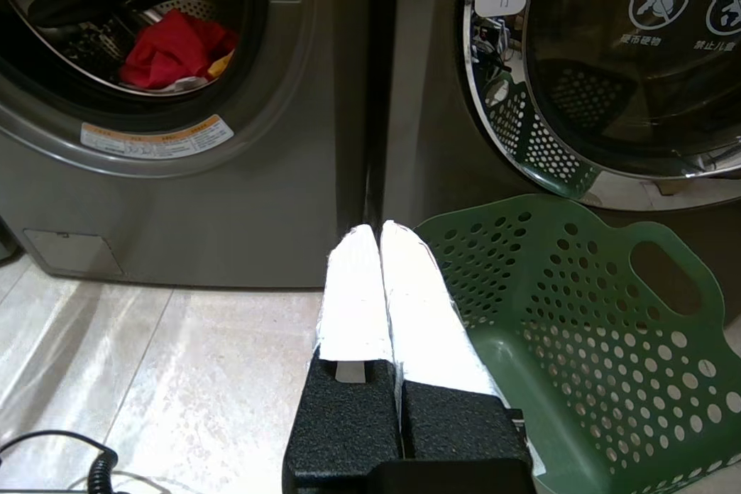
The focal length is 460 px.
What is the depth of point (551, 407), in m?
0.741
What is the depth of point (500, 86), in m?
0.526
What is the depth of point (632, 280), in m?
0.575
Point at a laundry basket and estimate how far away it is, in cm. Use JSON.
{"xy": [646, 403], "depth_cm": 58.5}
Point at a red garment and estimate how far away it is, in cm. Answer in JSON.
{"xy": [179, 45], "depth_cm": 70.3}
